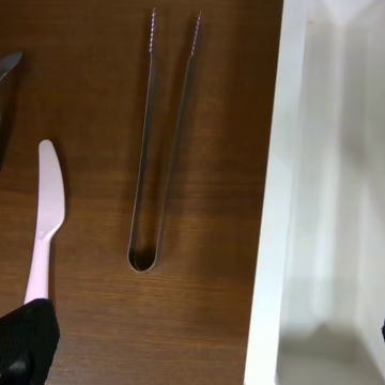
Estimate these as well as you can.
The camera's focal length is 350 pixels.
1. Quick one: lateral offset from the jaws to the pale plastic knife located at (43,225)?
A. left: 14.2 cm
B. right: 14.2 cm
A
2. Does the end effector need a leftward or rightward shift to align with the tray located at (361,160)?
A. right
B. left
A
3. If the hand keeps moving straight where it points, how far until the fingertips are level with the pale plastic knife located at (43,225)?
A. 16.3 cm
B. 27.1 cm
A
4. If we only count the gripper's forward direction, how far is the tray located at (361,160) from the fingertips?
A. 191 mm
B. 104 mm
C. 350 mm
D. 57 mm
A
